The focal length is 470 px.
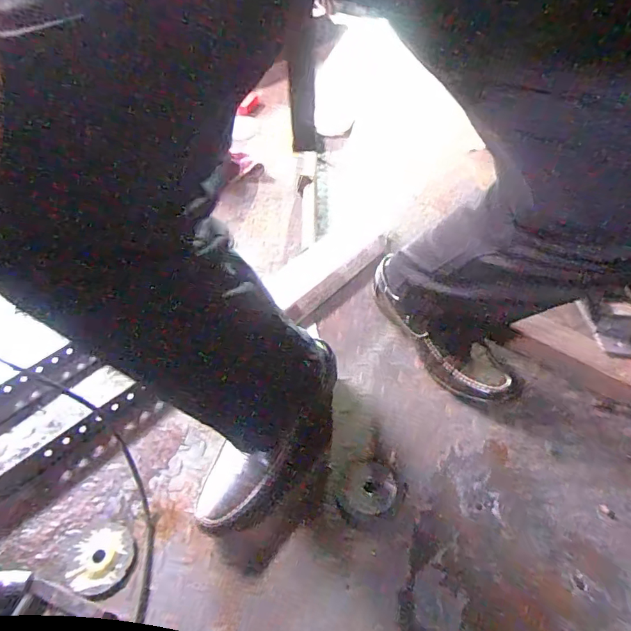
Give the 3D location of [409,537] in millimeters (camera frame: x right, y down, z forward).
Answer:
(114, 269, 567)

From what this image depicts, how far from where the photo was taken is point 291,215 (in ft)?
3.611

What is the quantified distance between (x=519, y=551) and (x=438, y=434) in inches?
6.73

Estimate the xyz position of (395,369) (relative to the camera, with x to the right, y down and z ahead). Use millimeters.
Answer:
(130, 88, 761)

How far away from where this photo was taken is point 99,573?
1.861ft

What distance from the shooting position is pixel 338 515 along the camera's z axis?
60.2 cm

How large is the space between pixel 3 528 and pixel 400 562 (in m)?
0.509

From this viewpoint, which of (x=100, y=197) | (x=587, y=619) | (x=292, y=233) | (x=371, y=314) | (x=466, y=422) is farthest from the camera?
(x=292, y=233)

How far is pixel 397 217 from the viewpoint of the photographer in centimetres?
128.0

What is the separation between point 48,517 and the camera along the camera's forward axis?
2.056ft

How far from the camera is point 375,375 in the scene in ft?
2.470

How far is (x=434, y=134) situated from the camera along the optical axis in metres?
1.286

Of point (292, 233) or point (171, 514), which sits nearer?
point (171, 514)

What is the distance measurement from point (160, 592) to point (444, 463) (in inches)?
15.29

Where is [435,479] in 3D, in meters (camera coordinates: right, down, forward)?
(0.159, 0.216, 0.621)

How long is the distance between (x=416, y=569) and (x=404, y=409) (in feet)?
0.730

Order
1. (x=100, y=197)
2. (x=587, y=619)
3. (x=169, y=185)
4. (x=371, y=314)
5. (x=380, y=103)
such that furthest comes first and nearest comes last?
(x=380, y=103), (x=371, y=314), (x=587, y=619), (x=169, y=185), (x=100, y=197)

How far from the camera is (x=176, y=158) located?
0.388m

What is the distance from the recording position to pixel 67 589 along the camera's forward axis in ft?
1.800

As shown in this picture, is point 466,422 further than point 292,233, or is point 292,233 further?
point 292,233

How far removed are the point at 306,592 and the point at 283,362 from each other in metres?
0.272

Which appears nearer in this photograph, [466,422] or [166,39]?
[166,39]

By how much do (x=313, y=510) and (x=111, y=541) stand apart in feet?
0.853
